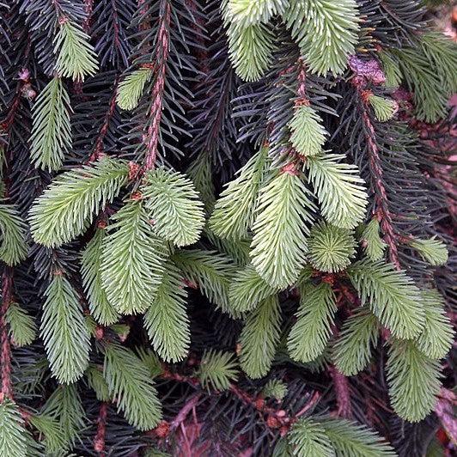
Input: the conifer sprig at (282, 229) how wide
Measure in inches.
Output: 1.1 in
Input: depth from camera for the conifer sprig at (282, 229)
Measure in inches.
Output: 16.6 in
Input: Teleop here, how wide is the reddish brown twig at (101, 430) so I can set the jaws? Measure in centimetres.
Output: 0.5 cm
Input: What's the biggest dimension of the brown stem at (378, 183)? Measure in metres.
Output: 0.109 m
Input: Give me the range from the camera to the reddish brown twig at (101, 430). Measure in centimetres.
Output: 51.3 cm
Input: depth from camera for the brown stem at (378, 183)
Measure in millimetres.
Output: 475 mm
